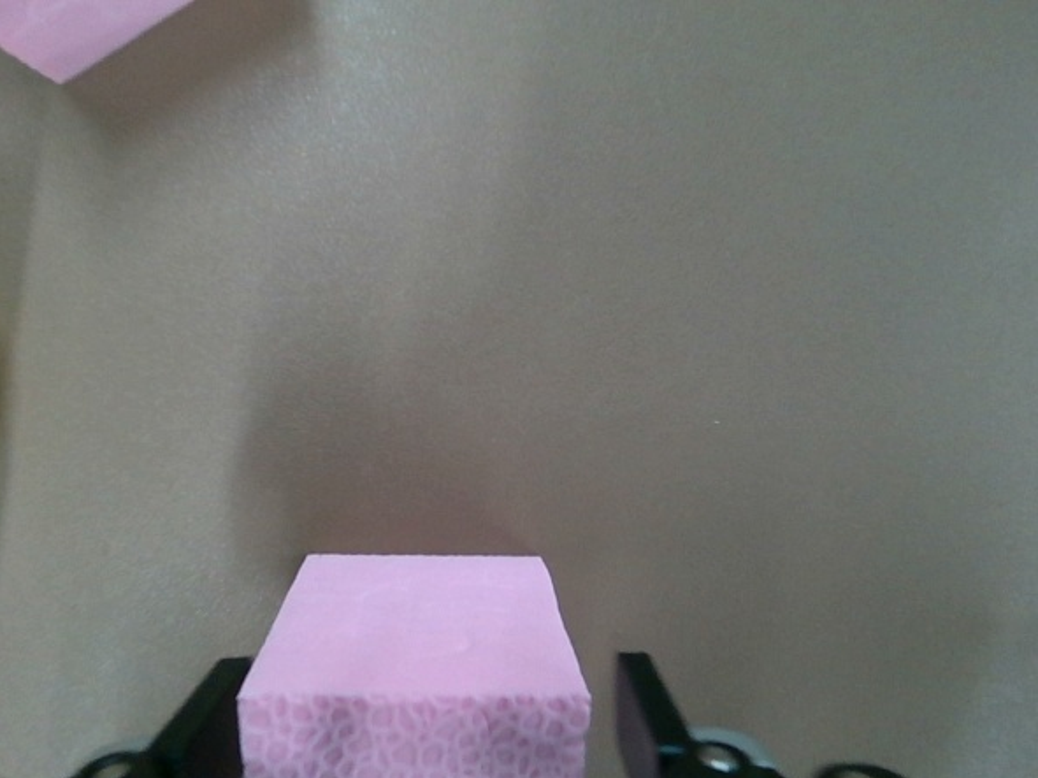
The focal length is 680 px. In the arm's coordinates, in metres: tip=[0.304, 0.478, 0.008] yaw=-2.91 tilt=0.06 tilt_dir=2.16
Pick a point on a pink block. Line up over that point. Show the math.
Pink block: pixel (415, 698)
Spot straight below the gripper: (435, 671)
Error right in the picture ≈ -0.001 m
Error up in the picture ≈ 0.024 m, after correcting for the viewing angle (in raw pixels, the point is below the landing spot)
Picture right, in the arm's axes = (cos(yaw), sin(yaw)) = (cos(-2.91), sin(-2.91)) = (-0.973, -0.230)
Picture up, in the arm's axes = (-sin(yaw), cos(yaw)) = (0.230, -0.973)
Move = error right · picture right + error up · picture up = -0.001 · (-0.973, -0.230) + 0.024 · (0.230, -0.973) = (0.006, -0.023) m
Goal = tip + move = (0.304, 0.478) + (0.006, -0.023) = (0.310, 0.455) m
Length of the move = √(0.006² + (-0.023)²) = 0.024 m
Lined up to begin with (within 0.02 m)? 0.024 ≥ 0.02, so no
